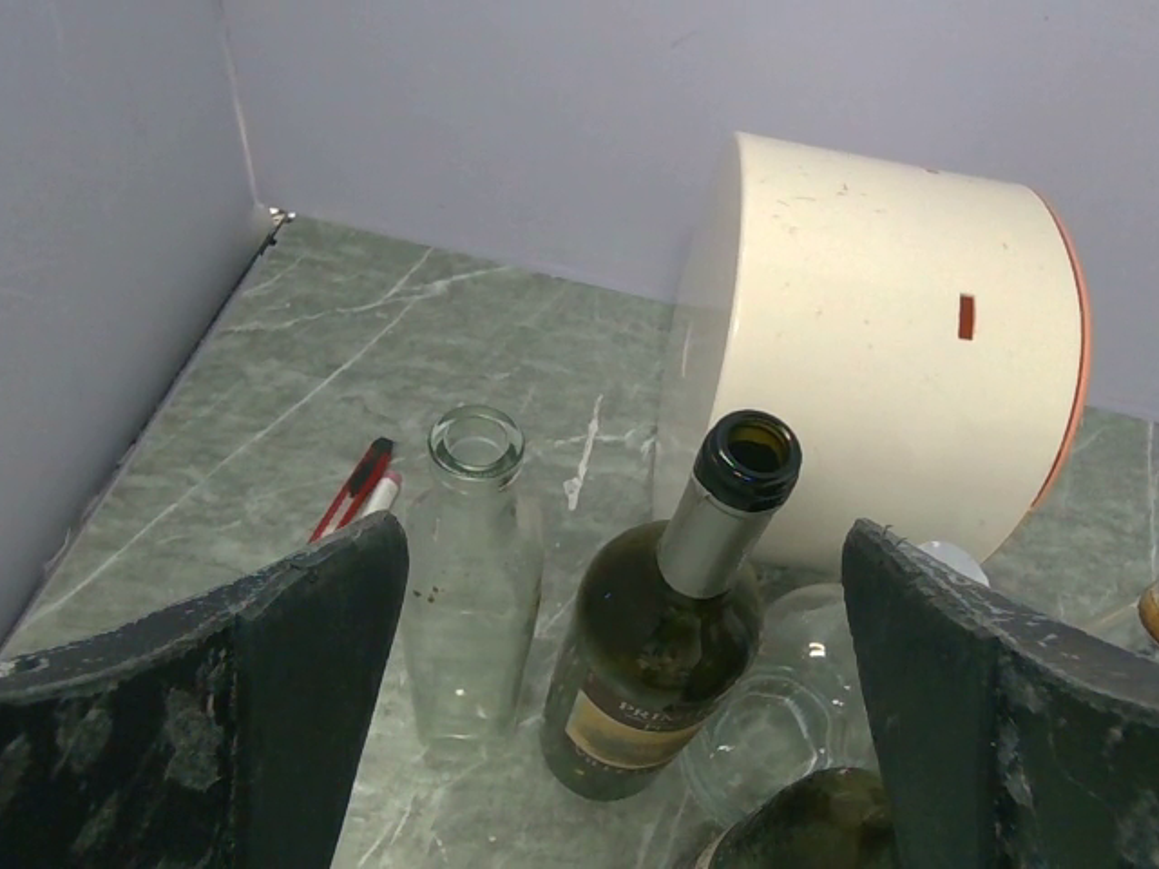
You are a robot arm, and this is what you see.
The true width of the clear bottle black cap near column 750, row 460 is 0.03 m.
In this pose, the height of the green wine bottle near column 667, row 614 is 0.29 m.
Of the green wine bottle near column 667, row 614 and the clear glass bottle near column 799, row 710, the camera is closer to the green wine bottle.
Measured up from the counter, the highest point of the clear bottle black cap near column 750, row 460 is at 0.29 m.
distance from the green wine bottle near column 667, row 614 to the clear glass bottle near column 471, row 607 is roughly 0.07 m
